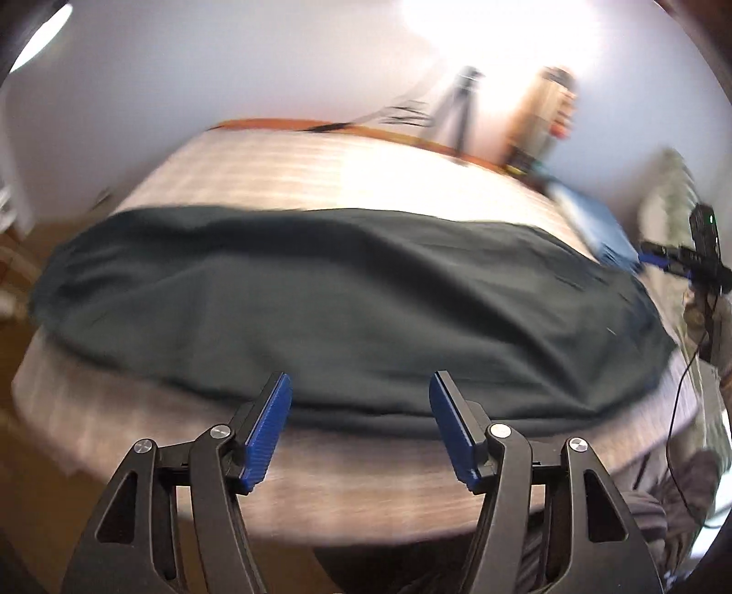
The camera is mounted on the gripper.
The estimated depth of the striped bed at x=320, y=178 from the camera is 35.0 cm.
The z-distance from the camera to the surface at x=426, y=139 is 50.5 cm.
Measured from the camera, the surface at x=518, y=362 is 21.8 cm away.
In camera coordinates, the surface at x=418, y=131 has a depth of 49.5 cm.
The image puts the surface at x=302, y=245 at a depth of 25.0 cm.
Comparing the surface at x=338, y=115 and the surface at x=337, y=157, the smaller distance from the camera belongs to the surface at x=337, y=157.
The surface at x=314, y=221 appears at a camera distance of 25.7 cm.
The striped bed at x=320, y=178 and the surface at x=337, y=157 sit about 8.0 cm from each other.
